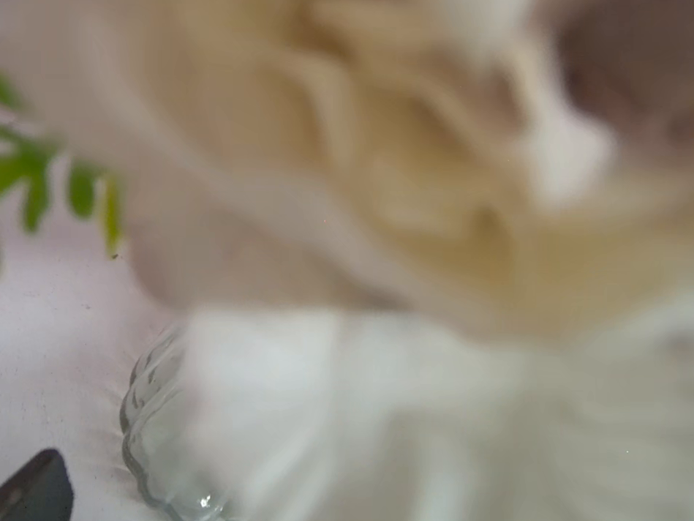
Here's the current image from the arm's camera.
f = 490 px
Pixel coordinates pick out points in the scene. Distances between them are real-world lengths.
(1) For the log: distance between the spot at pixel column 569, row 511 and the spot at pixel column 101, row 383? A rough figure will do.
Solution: roughly 25 centimeters
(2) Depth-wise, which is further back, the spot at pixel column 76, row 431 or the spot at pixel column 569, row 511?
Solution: It would be the spot at pixel column 76, row 431.
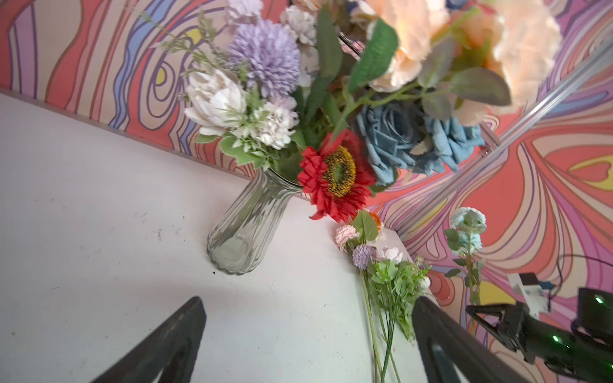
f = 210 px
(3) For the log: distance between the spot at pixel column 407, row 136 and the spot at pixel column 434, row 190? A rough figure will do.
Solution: roughly 73 centimeters
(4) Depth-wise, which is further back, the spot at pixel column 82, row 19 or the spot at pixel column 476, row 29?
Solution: It would be the spot at pixel column 82, row 19.
